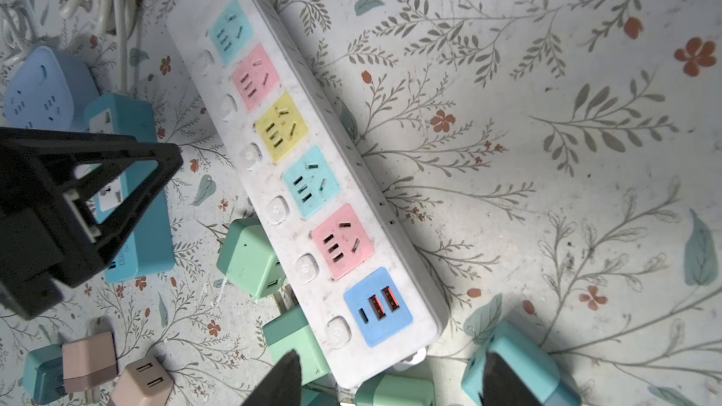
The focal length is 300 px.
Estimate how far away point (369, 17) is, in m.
0.211
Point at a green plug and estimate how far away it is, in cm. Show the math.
Position in the image: (247, 262)
Endpoints: (229, 225), (264, 297)
Size in pixels = sqrt((264 - 229)^2 + (297 - 225)^2) = 80 px
Physical size ≈ 5.5 cm
Distance from the camera = focal length * physical size / size in pixels = 300 * 5.5 / 80 = 20.6 cm
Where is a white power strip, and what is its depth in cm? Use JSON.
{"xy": [364, 287], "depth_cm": 17.7}
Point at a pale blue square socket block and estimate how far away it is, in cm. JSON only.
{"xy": [532, 363], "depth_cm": 14.8}
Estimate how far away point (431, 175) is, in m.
0.194
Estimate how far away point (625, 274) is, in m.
0.156
